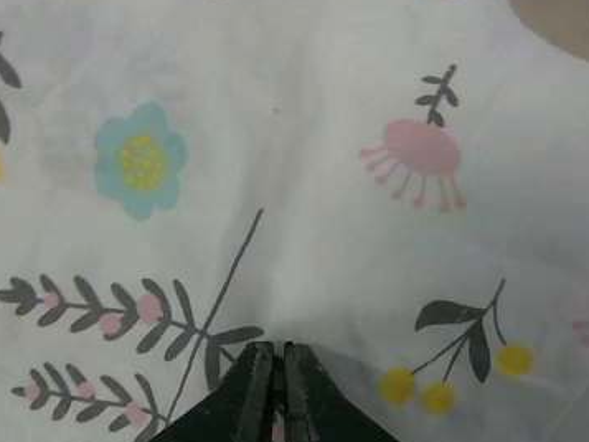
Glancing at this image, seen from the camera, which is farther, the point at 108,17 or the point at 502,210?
the point at 108,17

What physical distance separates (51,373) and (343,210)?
0.278ft

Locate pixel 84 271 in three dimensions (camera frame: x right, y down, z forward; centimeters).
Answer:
(-5.2, 1.3, 16.0)

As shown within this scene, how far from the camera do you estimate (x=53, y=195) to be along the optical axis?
0.16m

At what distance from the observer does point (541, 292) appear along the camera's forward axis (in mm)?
137

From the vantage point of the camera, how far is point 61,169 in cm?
16.2

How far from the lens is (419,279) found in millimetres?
142

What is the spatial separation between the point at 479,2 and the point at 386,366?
0.08 m

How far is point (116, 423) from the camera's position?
0.16 meters

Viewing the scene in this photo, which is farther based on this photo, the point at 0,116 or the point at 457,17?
the point at 0,116

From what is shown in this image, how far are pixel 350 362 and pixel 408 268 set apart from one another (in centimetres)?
2.5

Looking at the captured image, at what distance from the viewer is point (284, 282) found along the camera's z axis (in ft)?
0.49

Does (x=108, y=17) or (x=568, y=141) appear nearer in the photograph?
(x=568, y=141)

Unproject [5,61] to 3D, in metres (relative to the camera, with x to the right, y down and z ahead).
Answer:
(-0.073, -0.040, 0.165)

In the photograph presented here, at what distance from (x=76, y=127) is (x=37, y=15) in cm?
3.0

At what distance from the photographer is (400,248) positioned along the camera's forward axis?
14.3 centimetres

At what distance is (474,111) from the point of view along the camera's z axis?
0.14 metres

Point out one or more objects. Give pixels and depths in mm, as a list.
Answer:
- cloth [249,121]: 151 mm
